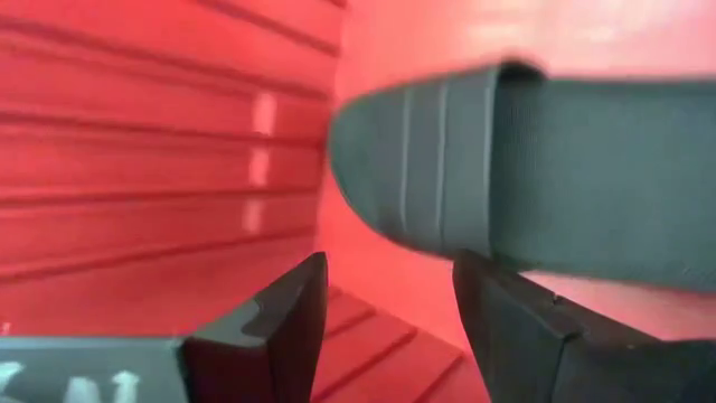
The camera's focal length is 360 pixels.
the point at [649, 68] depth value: 0.155 metres
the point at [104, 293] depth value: 0.160 metres
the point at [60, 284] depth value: 0.147 metres
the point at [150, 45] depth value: 0.157 metres
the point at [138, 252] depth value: 0.168 metres
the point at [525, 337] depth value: 0.068 metres
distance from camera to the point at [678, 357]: 0.039 metres
